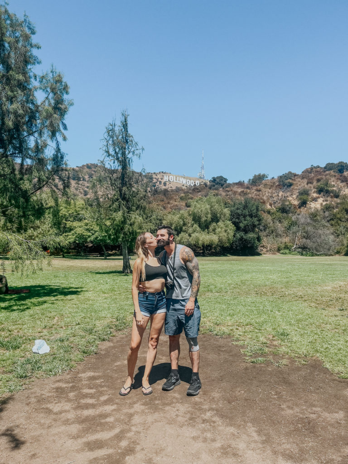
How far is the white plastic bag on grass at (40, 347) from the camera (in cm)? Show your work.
Opposite edges: (31, 348), (49, 348)
Real size ≈ 37.7 cm
Size in pixels = 49 - 31 = 18 px
Focal length ≈ 320 px
Distance from the camera = focal length * real size / size in pixels = 320 * 37.7 / 18 = 670.2 cm
